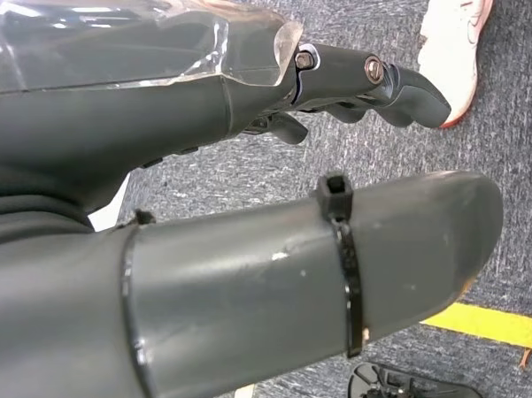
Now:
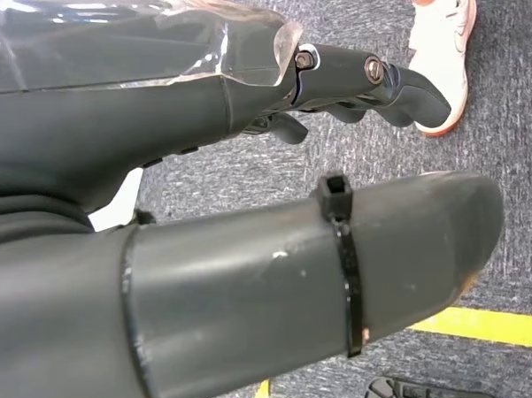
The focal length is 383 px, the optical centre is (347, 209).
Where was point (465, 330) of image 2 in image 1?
[453, 323]
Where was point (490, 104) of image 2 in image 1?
[498, 100]
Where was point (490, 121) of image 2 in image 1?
[497, 117]
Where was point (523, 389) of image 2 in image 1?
[504, 385]
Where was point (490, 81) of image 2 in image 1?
[500, 76]
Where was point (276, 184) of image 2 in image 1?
[275, 163]
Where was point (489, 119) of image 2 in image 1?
[495, 115]
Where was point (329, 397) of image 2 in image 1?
[315, 377]
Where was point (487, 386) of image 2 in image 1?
[469, 379]
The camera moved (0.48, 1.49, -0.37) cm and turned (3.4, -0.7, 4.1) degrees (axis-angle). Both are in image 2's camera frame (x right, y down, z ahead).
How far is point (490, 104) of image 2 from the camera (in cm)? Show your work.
Same point in image 1: (498, 100)
Lens distortion: small
Without the rotation = (498, 100) rotated by (-3.4, 0.7, -4.1) degrees = (494, 113)
Disparity in y = 113 - 104 = 9 px, too small to triangulate
Depth by eye ≈ 62.6 cm
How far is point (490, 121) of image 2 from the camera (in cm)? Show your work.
Same point in image 1: (497, 117)
Lens distortion: small
Without the rotation = (497, 117) rotated by (-3.4, 0.7, -4.1) degrees = (494, 130)
Disparity in y = 130 - 121 = 9 px, too small to triangulate
Depth by eye ≈ 62.0 cm
